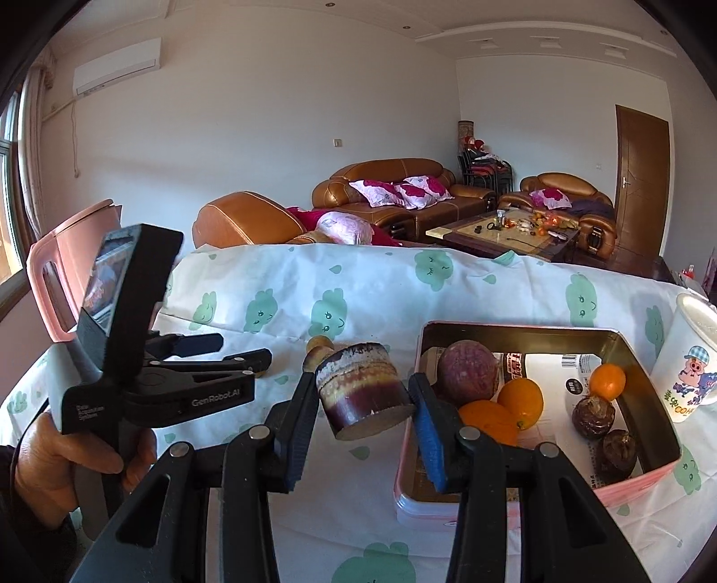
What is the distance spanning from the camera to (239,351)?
277 millimetres

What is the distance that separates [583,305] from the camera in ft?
0.751

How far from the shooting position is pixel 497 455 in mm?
65

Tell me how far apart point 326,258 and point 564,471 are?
0.312 metres

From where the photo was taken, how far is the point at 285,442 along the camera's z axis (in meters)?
0.075

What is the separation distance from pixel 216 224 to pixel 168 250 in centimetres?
138.1

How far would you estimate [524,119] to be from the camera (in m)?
2.797

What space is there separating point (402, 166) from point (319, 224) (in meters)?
2.000

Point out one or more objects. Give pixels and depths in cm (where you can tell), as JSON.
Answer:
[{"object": "white cartoon mug", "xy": [690, 359]}, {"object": "striped purple-and-yellow cane chunk", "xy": [363, 388], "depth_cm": 9.7}, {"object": "pink jug", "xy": [66, 265]}, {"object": "purple fruit", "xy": [468, 372], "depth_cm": 17.0}, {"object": "pink tin", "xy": [529, 330], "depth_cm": 20.3}]

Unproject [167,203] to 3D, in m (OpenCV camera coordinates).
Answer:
(-1.558, -0.848, 1.689)

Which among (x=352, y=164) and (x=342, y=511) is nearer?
(x=342, y=511)

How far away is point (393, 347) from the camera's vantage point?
0.266 meters

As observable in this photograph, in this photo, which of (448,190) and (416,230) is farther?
(448,190)

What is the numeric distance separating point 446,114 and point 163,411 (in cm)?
458.7

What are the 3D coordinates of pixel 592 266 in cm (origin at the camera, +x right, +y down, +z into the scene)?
(239.1, -44.4, 208.2)

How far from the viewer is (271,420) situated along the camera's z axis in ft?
0.286

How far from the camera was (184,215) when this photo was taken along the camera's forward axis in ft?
5.993

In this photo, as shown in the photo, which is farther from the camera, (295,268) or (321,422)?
(295,268)
